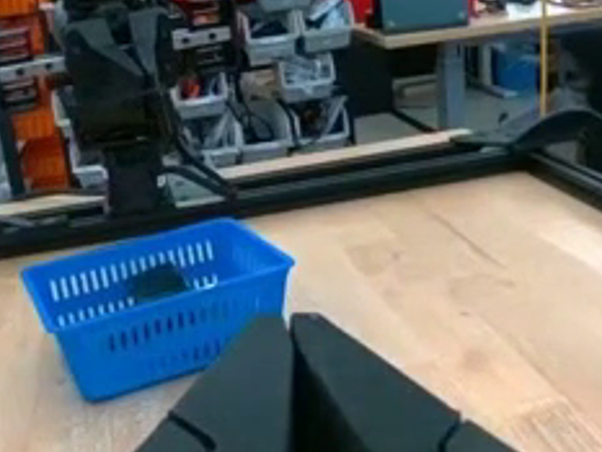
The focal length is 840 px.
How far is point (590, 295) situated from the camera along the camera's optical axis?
557 millimetres

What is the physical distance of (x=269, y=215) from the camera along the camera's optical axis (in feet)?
2.50

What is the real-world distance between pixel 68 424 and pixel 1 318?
179 mm

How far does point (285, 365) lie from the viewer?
8.8 cm

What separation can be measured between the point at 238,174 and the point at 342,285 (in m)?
0.25

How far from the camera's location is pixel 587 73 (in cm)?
275.0

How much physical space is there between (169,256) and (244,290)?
0.10 m

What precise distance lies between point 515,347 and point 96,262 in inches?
10.64

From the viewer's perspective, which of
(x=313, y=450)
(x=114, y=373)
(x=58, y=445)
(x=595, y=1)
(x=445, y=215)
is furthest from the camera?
(x=595, y=1)

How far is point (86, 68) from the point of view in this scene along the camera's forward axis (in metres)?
0.57

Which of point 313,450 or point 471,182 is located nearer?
point 313,450

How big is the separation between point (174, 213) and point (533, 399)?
1.247 feet

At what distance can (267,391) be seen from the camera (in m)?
0.08

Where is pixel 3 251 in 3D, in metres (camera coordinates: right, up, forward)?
(-0.267, -0.023, 0.726)

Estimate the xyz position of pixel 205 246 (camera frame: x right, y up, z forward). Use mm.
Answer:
(-69, -14, 589)

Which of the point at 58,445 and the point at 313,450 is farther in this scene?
the point at 58,445

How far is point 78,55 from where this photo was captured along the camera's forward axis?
56.9cm

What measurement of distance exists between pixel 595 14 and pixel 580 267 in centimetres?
189.9

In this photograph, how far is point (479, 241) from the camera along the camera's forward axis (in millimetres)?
659

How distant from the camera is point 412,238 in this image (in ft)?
2.23

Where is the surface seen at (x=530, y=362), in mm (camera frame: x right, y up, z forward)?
(125, -76, 485)

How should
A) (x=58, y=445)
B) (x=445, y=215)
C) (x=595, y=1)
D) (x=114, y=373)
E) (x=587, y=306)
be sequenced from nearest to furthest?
(x=58, y=445), (x=114, y=373), (x=587, y=306), (x=445, y=215), (x=595, y=1)
